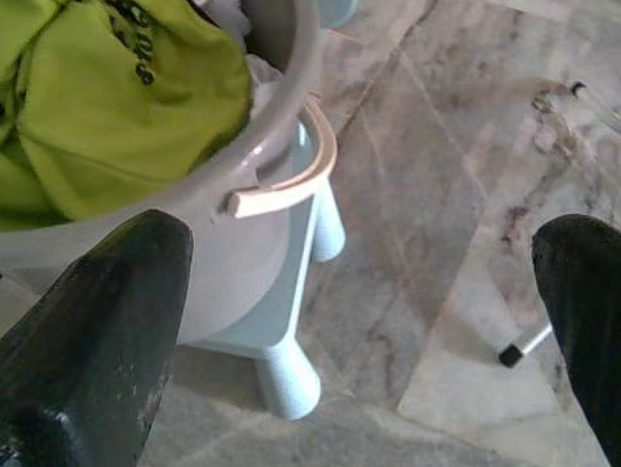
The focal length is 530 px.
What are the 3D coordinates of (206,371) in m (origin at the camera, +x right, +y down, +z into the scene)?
(-0.157, 0.208, 0.817)

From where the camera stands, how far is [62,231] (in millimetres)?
252

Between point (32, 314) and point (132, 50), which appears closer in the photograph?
point (32, 314)

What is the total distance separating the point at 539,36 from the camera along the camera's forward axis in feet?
3.68

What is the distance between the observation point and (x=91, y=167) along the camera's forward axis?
30.8 cm

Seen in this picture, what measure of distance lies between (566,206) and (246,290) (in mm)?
681

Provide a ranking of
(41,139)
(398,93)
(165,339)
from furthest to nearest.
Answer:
(398,93) → (41,139) → (165,339)

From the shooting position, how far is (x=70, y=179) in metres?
0.31

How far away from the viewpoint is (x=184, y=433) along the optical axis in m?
0.78

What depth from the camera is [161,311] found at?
8.7cm

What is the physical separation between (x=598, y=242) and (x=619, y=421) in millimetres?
27

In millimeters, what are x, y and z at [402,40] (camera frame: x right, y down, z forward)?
(202, -423, 1130)

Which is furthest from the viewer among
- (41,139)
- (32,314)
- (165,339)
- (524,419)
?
(524,419)

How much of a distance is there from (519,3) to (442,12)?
0.18 metres

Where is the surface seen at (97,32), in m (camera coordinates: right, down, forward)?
(-0.133, -0.126, 0.326)

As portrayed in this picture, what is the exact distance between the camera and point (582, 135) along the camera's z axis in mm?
998

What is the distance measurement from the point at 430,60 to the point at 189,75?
0.86 meters

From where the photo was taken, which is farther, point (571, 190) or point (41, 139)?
point (571, 190)

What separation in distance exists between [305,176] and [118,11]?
16.5cm

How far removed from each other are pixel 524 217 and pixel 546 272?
892mm

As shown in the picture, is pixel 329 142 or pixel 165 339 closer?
pixel 165 339

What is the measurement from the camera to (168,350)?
9.2cm

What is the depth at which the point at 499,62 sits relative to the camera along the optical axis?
1.09m
